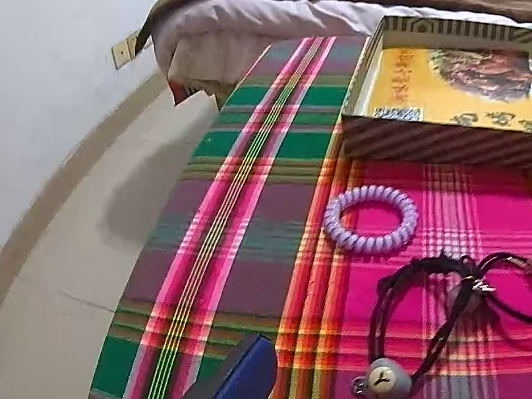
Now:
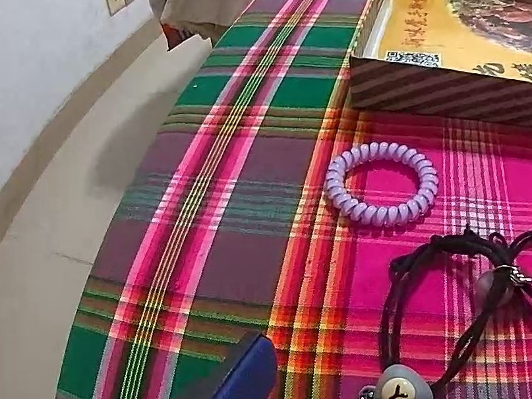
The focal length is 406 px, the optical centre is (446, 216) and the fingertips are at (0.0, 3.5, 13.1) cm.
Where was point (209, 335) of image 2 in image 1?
[228, 341]
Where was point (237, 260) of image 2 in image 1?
[251, 282]
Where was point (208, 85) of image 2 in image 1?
[221, 139]
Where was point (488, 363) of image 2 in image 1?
[460, 360]
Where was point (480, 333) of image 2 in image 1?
[450, 334]
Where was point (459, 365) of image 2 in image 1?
[433, 360]
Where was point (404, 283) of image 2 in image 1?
[389, 297]
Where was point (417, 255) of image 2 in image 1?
[399, 274]
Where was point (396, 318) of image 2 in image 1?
[382, 325]
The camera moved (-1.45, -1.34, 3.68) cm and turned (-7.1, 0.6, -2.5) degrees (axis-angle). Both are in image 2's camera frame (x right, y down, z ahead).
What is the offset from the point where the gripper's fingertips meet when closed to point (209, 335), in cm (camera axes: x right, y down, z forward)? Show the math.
Match in image 1: (228, 341)
Lens distortion: large, but it mostly cancels out here
Corrected for the turn = (228, 341) rotated by (7.1, -0.6, 2.5) degrees = (225, 279)
Shift in y = 279 − 335 = -56 px
Pixels from centre = 279 − 216 = 63 px
Depth = (focal length × move down − pixels from centre × move ahead) / shift = (406 × (-1.34) − 63 × 3.68) / (-56) = (-544.04 − 231.84) / (-56) = -775.88 / (-56) = 13.9 cm
Right of the camera ≈ -9.6 cm
Down from the camera ≈ 4.8 cm
From the fingertips = (right, down, depth) − fingertips = (-9.6, 4.8, 13.9) − (0.0, 3.5, 13.1) = (-9.6, 1.3, 0.8) cm
Between the fingers? no
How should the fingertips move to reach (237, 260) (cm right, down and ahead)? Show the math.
Match in image 1: (251, 282)
Lens distortion: large, but it mostly cancels out here
Corrected for the turn = (251, 282) rotated by (7.1, -0.6, 2.5) degrees = (246, 223)
Shift in y = 223 − 260 = -37 px
Pixels from centre = 223 − 216 = 7 px
Depth = (focal length × move down − pixels from centre × move ahead) / shift = (406 × (-1.34) − 7 × 3.68) / (-37) = (-544.04 − 25.76) / (-37) = -569.8 / (-37) = 15.4 cm
Right of the camera ≈ -8.8 cm
Down from the camera ≈ 1.8 cm
From the fingertips = (right, down, depth) − fingertips = (-8.8, 1.8, 15.4) − (0.0, 3.5, 13.1) = (-8.8, -1.7, 2.3) cm
Between the fingers? no
